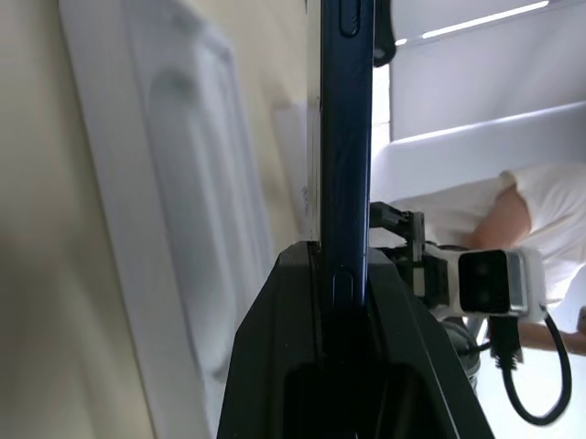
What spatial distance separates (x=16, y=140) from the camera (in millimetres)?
93

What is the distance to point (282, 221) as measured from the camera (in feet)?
1.059

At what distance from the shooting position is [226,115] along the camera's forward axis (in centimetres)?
23.2

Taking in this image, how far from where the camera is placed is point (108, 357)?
11.1 centimetres

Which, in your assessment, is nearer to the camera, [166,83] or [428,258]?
[166,83]

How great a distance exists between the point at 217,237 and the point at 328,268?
0.133m

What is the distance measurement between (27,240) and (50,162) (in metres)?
0.025

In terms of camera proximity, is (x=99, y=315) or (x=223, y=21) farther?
(x=223, y=21)

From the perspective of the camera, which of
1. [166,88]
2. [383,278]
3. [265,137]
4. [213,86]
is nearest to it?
[383,278]

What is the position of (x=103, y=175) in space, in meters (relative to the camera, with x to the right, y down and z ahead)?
(-0.064, -0.016, 0.121)

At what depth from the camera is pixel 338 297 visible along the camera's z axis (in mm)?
67

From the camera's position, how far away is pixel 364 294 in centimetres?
6.8

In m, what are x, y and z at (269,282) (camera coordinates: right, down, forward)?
(-0.005, 0.013, 0.076)

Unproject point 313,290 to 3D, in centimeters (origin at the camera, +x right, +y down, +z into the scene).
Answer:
(0.4, 1.3, 7.1)

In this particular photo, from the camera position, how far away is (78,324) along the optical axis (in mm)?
102

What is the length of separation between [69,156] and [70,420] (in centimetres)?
7.5

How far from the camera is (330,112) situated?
0.066 meters

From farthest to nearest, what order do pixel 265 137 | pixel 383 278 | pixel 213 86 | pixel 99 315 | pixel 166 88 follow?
pixel 265 137
pixel 213 86
pixel 166 88
pixel 99 315
pixel 383 278

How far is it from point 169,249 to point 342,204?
3.78 inches

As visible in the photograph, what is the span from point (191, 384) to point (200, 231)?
6.9cm

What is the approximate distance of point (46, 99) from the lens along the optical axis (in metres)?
0.105

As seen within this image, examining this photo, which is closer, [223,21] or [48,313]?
[48,313]

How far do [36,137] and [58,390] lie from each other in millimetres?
69
